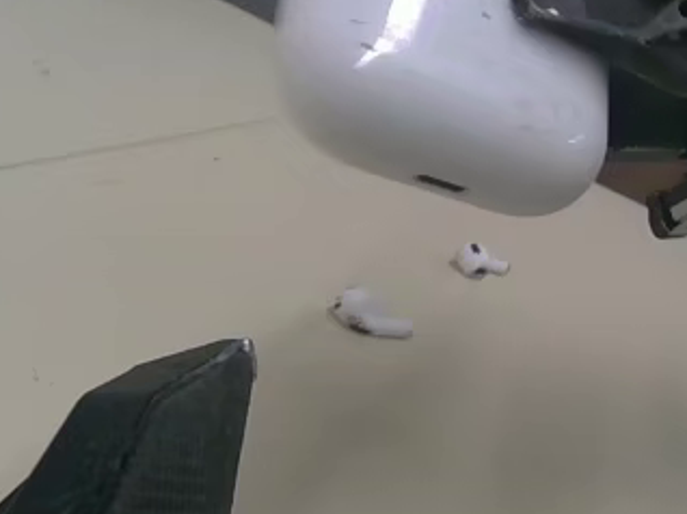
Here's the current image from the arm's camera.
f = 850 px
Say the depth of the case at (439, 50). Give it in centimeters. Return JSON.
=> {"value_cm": 11.4}
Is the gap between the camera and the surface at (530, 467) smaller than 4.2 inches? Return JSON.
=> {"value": false}
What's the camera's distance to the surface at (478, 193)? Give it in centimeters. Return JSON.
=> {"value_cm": 12.1}
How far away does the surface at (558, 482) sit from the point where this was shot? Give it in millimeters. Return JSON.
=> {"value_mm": 259}
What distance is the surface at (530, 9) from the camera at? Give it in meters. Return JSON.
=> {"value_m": 0.121}
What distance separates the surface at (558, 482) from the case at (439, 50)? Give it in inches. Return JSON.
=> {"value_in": 7.2}
